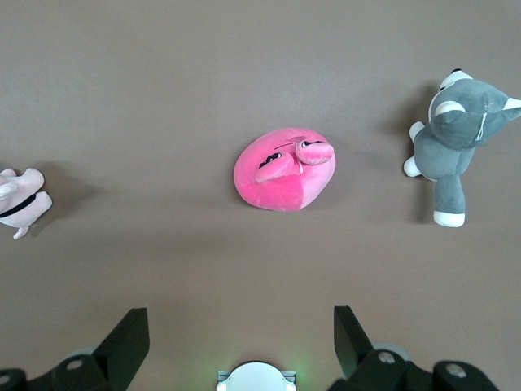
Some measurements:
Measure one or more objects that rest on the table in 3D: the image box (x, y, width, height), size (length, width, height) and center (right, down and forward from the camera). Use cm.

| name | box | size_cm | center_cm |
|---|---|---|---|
| pink round plush toy | [234, 128, 101, 83] | [17.2, 13.9, 16.9] | [3.9, -4.4, 56.9] |

